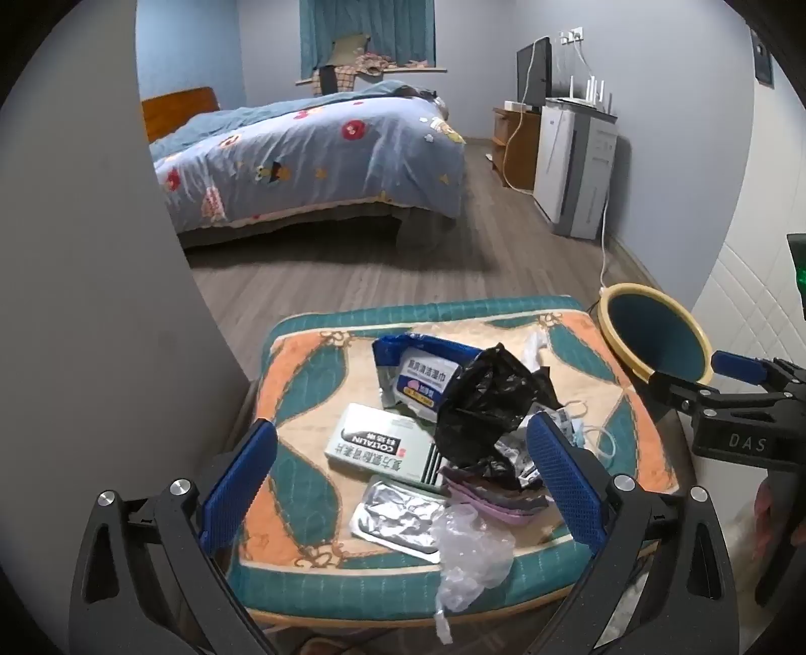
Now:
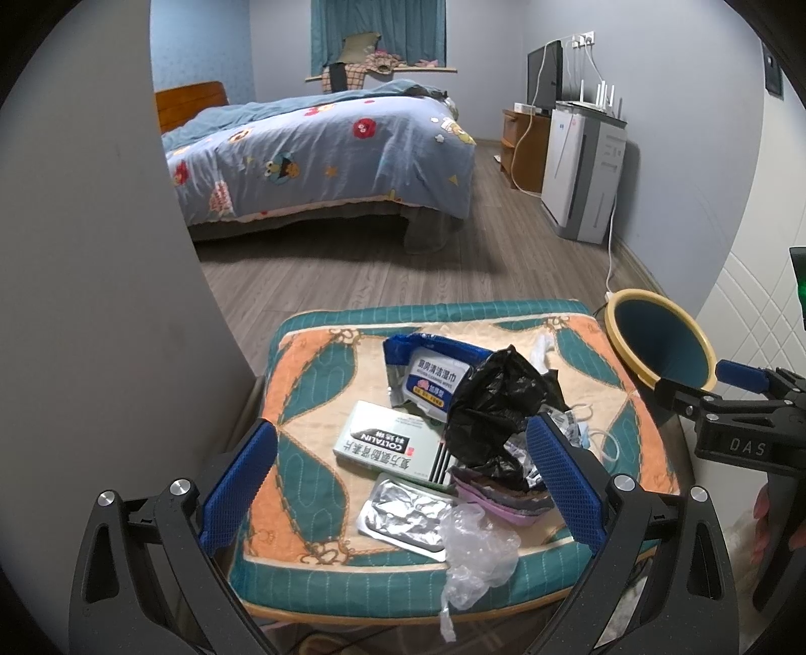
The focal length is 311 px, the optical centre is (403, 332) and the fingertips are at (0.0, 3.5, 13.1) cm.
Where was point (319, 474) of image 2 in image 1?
[312, 477]
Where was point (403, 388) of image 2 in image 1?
[394, 389]
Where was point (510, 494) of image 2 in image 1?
[503, 494]
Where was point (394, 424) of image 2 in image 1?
[386, 425]
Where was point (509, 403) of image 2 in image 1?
[499, 402]
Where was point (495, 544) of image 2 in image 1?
[489, 545]
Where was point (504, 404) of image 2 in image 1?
[494, 403]
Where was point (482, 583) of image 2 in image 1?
[476, 584]
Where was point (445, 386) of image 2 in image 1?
[434, 386]
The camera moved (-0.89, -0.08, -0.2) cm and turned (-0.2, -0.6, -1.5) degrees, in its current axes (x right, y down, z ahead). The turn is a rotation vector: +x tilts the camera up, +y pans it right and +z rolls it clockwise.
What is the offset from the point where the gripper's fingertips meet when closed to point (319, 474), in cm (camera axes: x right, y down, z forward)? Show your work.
Match in image 1: (312, 477)
Lens distortion: too large to triangulate
Estimated depth ≈ 30.1 cm
Right of the camera ≈ -9.1 cm
Down from the camera ≈ 15.3 cm
From the fingertips = (right, down, depth) - fingertips = (-9.1, 15.3, 30.1) - (0.0, 3.5, 13.1) = (-9.1, 11.8, 17.0) cm
Would the fingertips close on that exact spot? no
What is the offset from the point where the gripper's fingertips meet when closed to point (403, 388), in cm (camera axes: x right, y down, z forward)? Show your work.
Match in image 1: (394, 389)
Lens distortion: small
With the camera's turn undone = (394, 389) rotated by (0.2, 0.6, 1.5) degrees = (396, 388)
Disparity in x = 396 - 403 = -7 px, too small to triangulate
Estimated depth ≈ 35.7 cm
Right of the camera = (x - centre x) * depth / focal length = (403 - 403) * 35.7 / 311 = 0.0 cm
Down from the camera = (y - centre y) * depth / focal length = (388 - 332) * 35.7 / 311 = 6.4 cm
From the fingertips = (right, down, depth) - fingertips = (0.0, 6.4, 35.7) - (0.0, 3.5, 13.1) = (0.0, 2.9, 22.6) cm
Would the fingertips close on that exact spot? no
